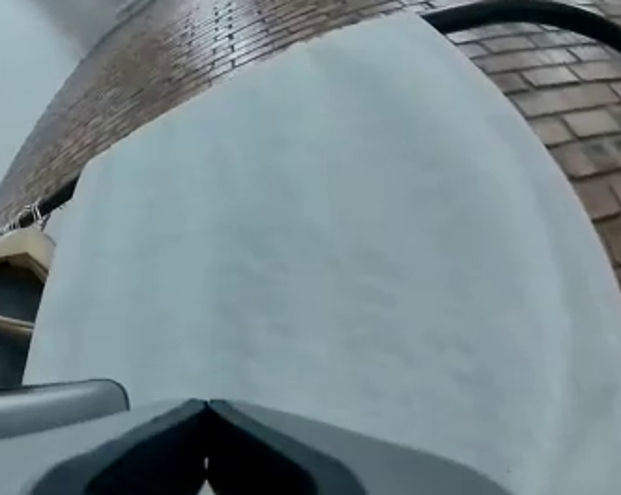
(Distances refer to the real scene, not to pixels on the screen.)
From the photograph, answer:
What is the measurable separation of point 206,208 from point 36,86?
3.091 meters

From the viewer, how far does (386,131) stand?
165 mm

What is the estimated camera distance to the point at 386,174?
15.2cm

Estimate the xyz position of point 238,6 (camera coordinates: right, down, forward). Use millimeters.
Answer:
(-227, -1048, 1002)

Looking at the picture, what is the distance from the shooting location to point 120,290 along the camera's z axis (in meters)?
0.160

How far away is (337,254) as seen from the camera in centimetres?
13.8

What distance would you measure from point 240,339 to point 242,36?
1.008m

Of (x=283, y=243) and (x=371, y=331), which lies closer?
(x=371, y=331)

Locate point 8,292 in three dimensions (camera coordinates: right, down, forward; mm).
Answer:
(-404, 61, 238)

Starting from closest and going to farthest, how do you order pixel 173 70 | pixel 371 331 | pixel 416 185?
pixel 371 331, pixel 416 185, pixel 173 70

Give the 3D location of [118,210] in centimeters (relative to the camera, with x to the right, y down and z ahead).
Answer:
(-16.1, -3.5, 20.3)

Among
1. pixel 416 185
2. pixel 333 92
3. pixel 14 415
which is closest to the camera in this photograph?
pixel 14 415

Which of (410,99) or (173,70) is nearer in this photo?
(410,99)

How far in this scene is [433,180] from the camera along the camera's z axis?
0.470 feet

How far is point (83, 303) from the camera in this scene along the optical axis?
6.42 inches

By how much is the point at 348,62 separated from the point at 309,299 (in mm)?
183

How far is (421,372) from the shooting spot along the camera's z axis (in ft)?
0.353

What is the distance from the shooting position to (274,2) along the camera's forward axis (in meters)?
0.889

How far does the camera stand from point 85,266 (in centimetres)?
18.2

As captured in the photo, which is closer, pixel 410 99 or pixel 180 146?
pixel 410 99

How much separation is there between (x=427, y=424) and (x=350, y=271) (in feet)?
0.227

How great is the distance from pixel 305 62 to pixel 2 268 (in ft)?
1.533

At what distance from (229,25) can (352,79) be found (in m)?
1.062
